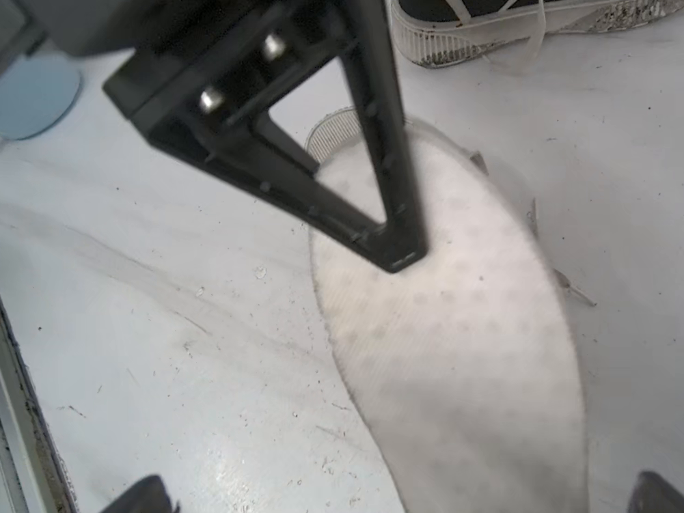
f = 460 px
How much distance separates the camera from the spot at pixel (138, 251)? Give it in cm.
Roughly 40.2 centimeters.
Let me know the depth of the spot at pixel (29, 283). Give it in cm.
Roughly 42.5 centimeters.
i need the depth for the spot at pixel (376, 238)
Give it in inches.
Roughly 5.4 inches.
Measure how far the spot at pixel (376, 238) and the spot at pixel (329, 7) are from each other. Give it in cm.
Roughly 6.0 centimeters.
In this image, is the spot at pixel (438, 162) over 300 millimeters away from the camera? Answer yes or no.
No.
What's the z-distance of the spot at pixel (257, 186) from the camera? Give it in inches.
Roughly 5.1 inches.
